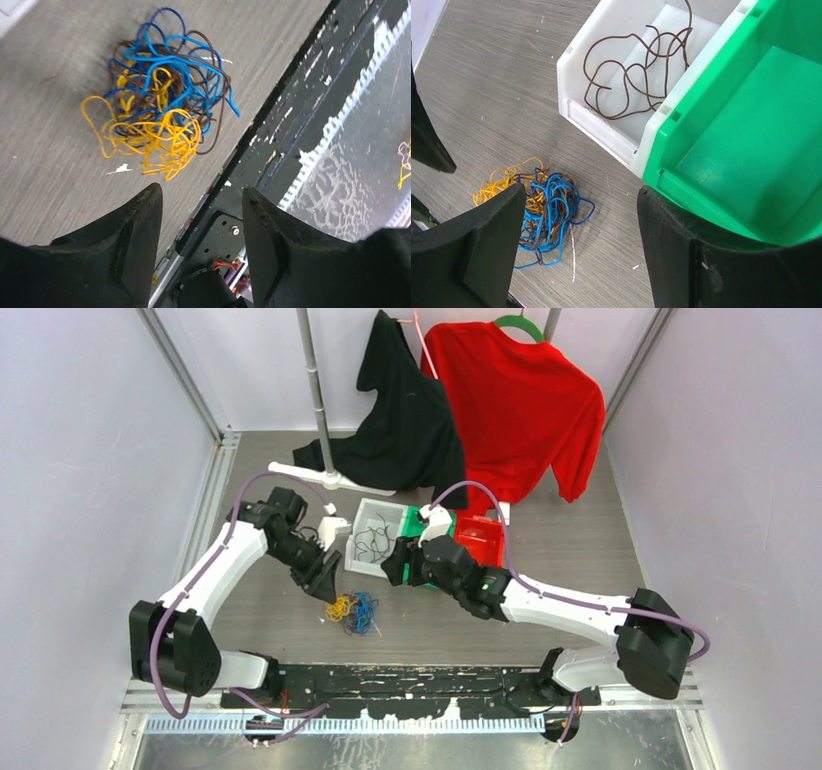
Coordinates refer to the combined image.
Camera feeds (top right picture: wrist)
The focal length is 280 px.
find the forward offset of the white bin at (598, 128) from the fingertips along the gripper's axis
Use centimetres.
11.5 centimeters
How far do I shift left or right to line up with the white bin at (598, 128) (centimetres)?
right 1.7 centimeters
